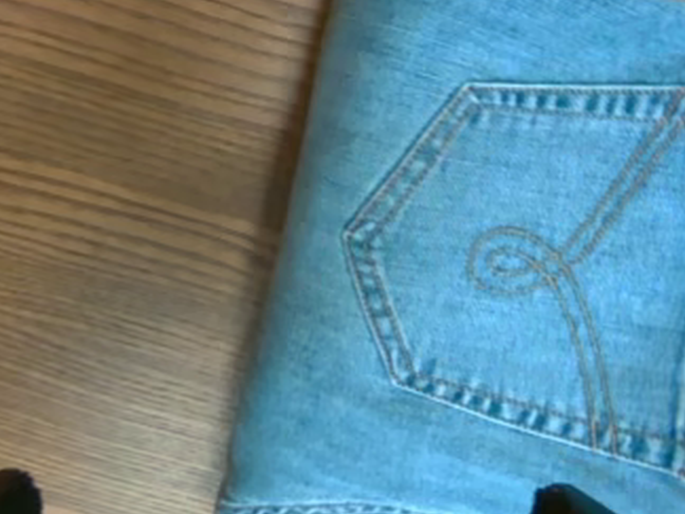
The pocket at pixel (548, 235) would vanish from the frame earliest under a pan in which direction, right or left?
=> Left
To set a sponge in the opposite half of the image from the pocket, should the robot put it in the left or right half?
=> Left
